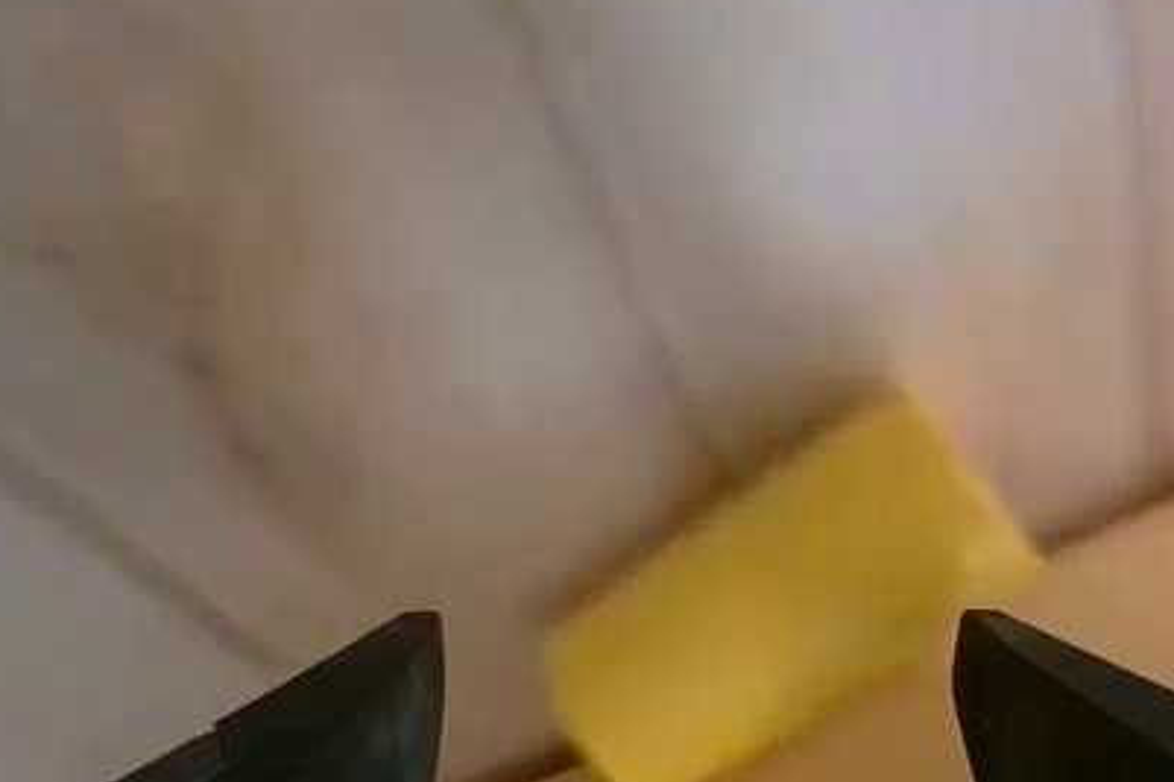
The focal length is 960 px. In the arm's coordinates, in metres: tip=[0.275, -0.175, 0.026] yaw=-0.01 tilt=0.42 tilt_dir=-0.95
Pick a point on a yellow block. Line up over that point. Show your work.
Yellow block: pixel (671, 692)
Going straight down, the gripper lands at: (623, 487)
Error right in the image ≈ 0.003 m
Error up in the image ≈ -0.026 m
Image right, in the arm's axes = (cos(yaw), sin(yaw)) = (cos(-0.01), sin(-0.01)) = (1.000, -0.010)
Image up, in the arm's axes = (-sin(yaw), cos(yaw)) = (0.010, 1.000)
Move = error right × image right + error up × image up = 0.003 × (1.000, -0.010) + (-0.026) × (0.010, 1.000) = (0.003, -0.026) m
Target = tip + move = (0.275, -0.175) + (0.003, -0.026) = (0.278, -0.201) m
Distance to move = √(0.003² + (-0.026)²) = 0.026 m
Already lined up (within 0.02 m)? 0.026 ≥ 0.02, so no
